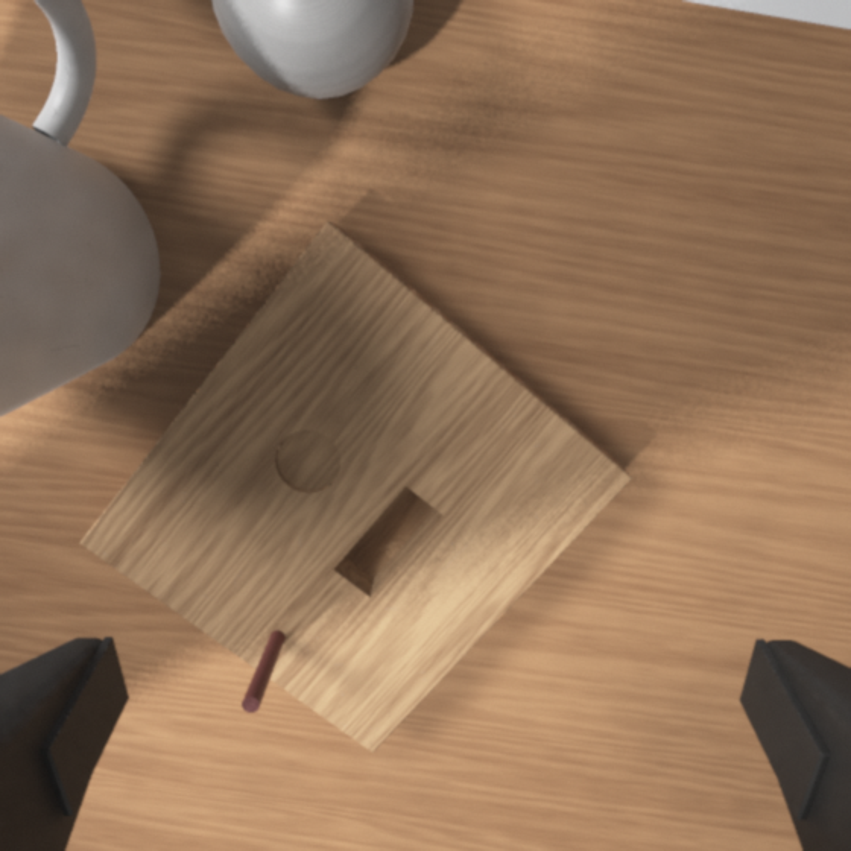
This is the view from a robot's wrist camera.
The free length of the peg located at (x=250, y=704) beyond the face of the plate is 39 mm.
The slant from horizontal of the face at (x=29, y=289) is 87 degrees.
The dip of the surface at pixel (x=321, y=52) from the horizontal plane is 50 degrees.
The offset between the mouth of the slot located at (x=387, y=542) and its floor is 15 mm.
